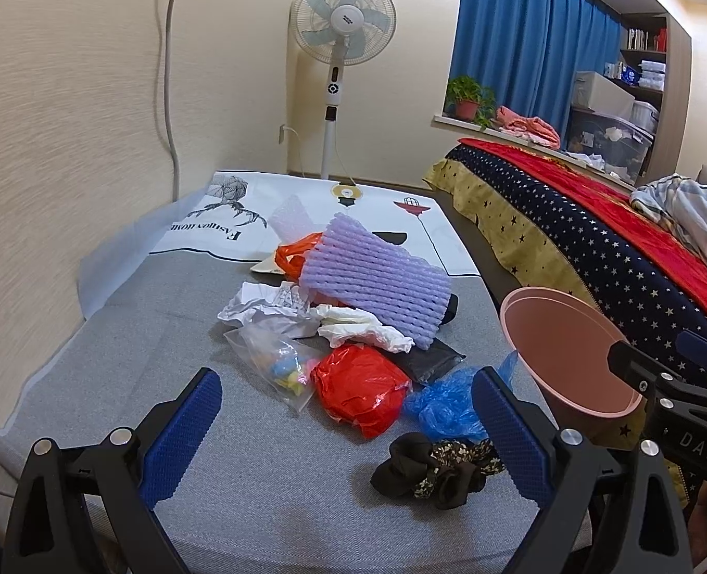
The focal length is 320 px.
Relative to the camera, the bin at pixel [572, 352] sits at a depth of 44.1cm.
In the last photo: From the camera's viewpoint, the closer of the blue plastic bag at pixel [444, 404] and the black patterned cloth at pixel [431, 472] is the black patterned cloth.
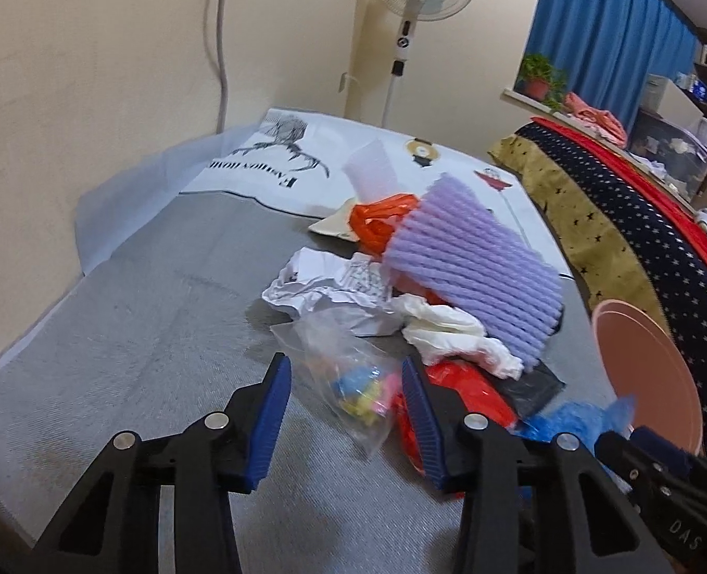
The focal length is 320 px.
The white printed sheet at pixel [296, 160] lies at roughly 40.6cm from the camera.
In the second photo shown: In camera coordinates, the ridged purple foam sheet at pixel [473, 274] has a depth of 21.2cm.
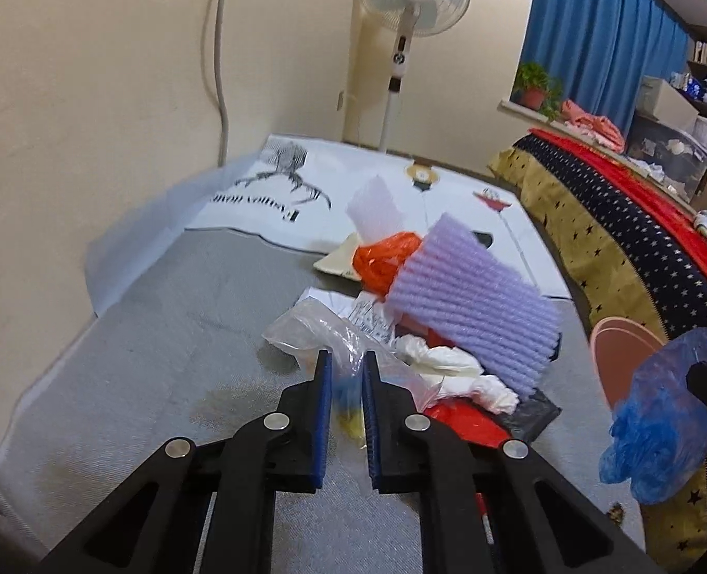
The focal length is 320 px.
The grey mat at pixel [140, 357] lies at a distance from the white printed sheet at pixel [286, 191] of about 29.5cm.
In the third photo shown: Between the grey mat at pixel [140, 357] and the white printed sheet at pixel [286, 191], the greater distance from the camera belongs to the white printed sheet.
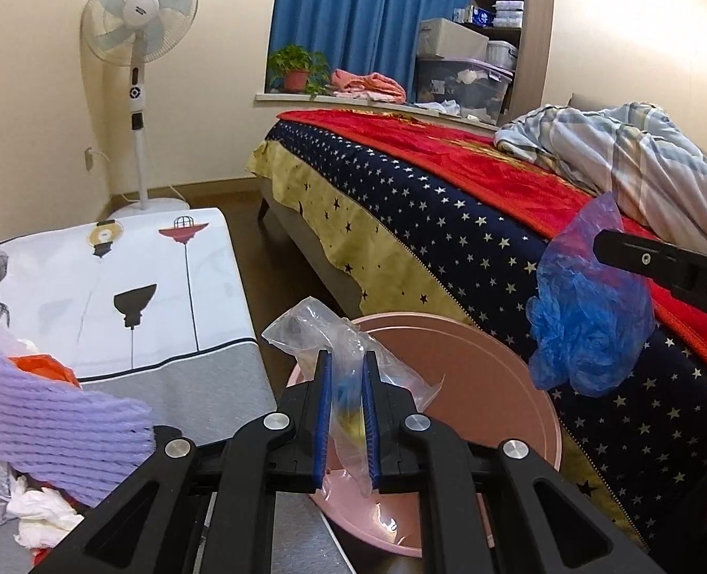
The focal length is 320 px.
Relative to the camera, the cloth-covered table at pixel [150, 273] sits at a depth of 33.0cm.
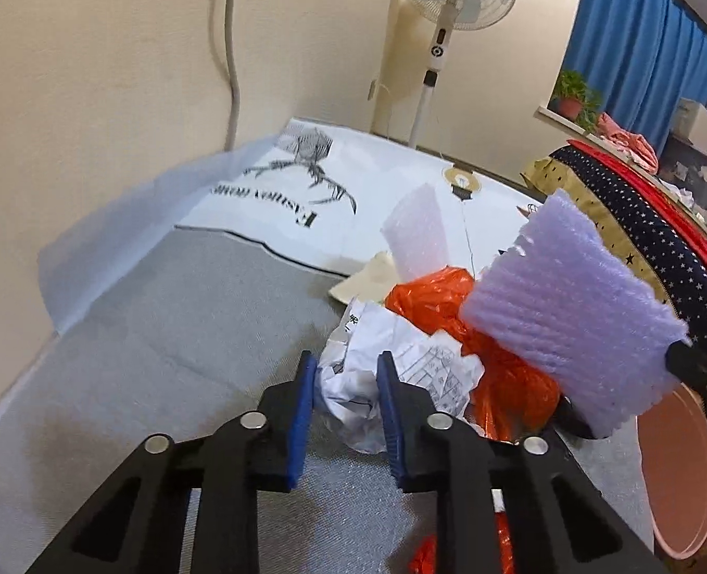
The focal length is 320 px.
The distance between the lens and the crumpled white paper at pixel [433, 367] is 14.4cm.
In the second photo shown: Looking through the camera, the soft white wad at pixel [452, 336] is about 17.9cm away.
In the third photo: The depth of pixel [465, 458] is 6.2cm.
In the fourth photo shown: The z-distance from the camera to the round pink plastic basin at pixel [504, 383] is 30.6cm.
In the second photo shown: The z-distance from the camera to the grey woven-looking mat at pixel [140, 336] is 17.5cm.
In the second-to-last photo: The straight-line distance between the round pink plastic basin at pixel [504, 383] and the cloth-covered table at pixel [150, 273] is 42.3cm.
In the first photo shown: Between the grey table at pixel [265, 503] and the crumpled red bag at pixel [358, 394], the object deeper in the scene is the crumpled red bag.
